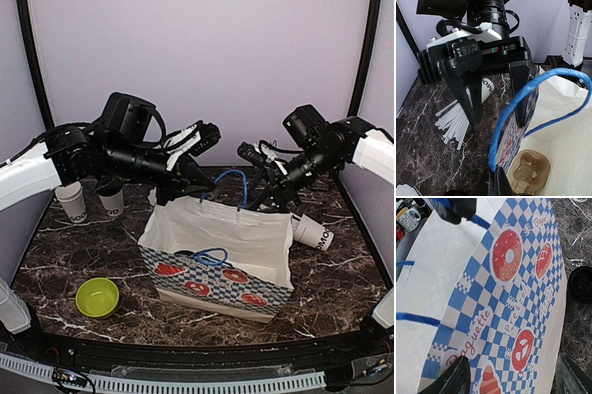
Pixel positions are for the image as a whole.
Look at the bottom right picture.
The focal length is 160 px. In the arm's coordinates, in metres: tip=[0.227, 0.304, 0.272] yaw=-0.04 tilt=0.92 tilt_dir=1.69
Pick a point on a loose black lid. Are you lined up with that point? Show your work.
Loose black lid: at (585, 284)
Where the gripper would land if lowered vertically: (528, 360)
Error right in the image ≈ 0.125 m
Error up in the image ≈ 0.158 m
Image right, in the arm's axes = (cos(yaw), sin(yaw)) = (cos(-0.04), sin(-0.04)) = (0.999, -0.040)
Image up, in the arm's axes = (-sin(yaw), cos(yaw)) = (0.040, 0.999)
Move = error right * image right + error up * image up = 0.125 * (0.999, -0.040) + 0.158 * (0.040, 0.999) = (0.131, 0.153) m
Goal = tip + move = (0.227, 0.304) + (0.131, 0.153) = (0.358, 0.457) m
Distance to move = sqrt(0.131^2 + 0.153^2) = 0.201 m
Lined up (within 0.02 m)? 0.201 >= 0.02, so no
